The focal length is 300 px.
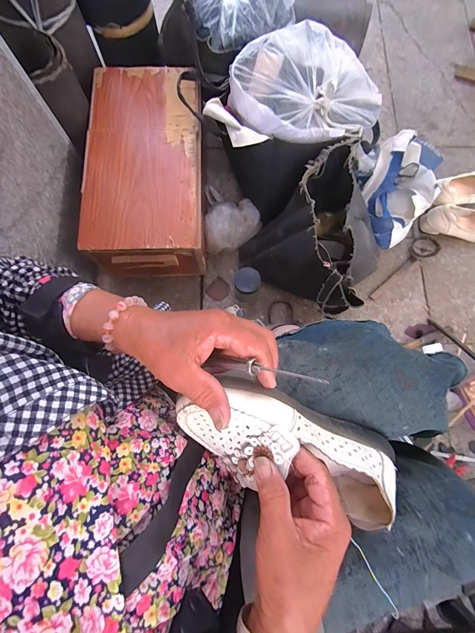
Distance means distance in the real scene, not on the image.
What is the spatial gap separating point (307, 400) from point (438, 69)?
3.940ft

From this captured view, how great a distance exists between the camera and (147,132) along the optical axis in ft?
2.220

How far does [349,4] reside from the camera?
2.536 feet

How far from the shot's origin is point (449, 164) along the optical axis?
0.863 metres

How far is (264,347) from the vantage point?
0.236m

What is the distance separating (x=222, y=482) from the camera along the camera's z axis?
0.322 m

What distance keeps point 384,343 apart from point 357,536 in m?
0.202

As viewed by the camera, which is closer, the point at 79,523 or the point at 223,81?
the point at 79,523

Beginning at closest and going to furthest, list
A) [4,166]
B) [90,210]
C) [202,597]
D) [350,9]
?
[202,597]
[4,166]
[90,210]
[350,9]

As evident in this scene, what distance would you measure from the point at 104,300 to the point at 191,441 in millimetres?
153

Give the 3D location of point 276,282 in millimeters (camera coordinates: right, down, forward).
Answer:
(97, -85, 748)

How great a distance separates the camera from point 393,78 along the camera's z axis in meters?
0.942

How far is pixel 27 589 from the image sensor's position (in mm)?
156

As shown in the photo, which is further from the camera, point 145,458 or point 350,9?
point 350,9

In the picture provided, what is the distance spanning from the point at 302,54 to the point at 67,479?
74.6 centimetres

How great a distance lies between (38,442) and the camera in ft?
0.611

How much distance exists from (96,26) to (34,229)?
0.571 metres

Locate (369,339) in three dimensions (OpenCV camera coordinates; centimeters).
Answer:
(16.0, 2.8, 36.2)

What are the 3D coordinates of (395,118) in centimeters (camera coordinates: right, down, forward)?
(48.1, -60.4, 91.1)

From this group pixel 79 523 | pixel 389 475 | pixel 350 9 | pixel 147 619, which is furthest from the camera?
pixel 350 9

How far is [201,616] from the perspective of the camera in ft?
0.765

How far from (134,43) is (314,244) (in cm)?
76.2

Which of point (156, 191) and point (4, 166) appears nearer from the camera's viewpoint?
point (4, 166)
